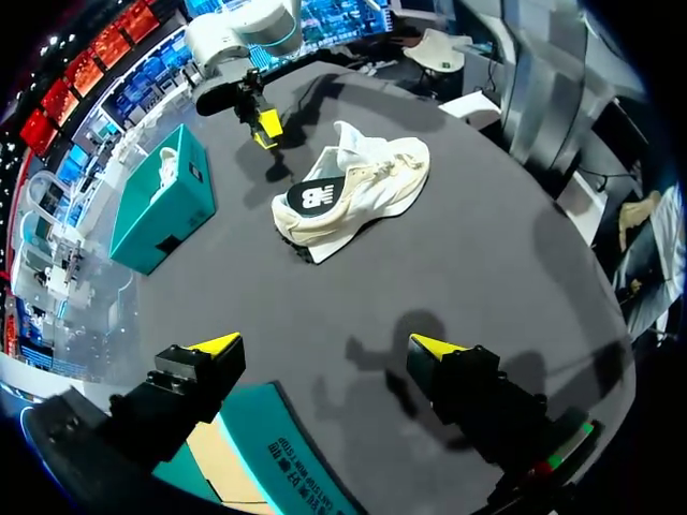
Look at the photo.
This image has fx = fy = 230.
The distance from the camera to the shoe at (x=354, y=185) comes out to 28.2 centimetres.
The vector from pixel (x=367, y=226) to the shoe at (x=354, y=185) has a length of 9.8 centimetres.
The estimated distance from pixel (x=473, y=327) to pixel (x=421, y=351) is 24.3 centimetres.
